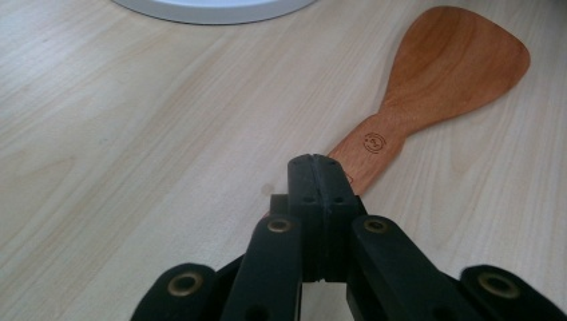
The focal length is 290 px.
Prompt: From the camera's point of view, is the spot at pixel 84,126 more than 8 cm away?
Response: Yes

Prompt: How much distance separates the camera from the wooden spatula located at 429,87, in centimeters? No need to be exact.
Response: 17 cm

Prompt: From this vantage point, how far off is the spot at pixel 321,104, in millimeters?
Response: 166 mm

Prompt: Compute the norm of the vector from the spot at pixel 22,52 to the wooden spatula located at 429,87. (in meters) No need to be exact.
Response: 0.24 m

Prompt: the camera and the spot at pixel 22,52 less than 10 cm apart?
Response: No

